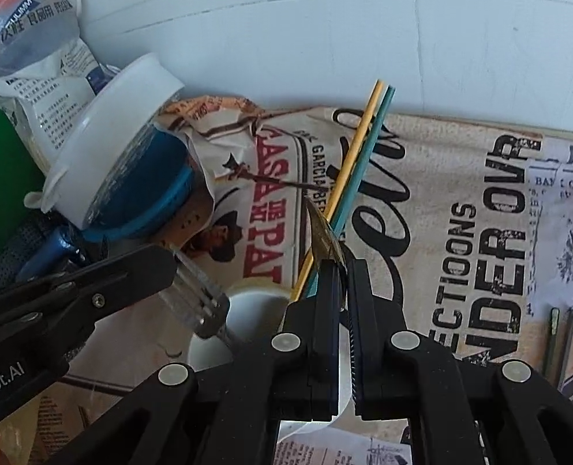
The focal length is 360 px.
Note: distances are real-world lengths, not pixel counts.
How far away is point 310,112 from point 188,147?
11.5 cm

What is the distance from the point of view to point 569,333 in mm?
197

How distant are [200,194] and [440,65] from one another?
0.25 meters

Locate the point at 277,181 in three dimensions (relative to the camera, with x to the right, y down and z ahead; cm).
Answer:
(-1.0, -5.2, 36.6)

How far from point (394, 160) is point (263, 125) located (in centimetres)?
13.3

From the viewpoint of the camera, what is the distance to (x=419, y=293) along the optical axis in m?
0.26

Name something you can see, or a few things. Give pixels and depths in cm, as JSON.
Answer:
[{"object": "gold spoon", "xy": [322, 241], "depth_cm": 12.5}, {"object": "cup", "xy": [253, 310], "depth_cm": 20.4}]

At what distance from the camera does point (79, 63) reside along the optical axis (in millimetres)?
298

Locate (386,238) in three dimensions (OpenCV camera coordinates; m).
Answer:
(0.085, 0.006, 0.295)

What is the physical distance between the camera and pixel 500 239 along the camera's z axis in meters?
0.26

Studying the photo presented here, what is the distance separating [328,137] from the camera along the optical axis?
34.5 centimetres

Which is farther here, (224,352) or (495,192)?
(495,192)

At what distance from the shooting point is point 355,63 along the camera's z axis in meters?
0.28

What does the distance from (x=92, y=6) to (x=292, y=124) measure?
11.39 inches

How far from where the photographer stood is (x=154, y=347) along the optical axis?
0.31 m

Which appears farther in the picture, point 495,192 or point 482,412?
point 495,192

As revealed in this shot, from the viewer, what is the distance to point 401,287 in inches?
10.56

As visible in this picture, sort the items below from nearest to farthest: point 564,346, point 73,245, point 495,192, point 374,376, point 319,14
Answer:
point 374,376
point 564,346
point 319,14
point 495,192
point 73,245
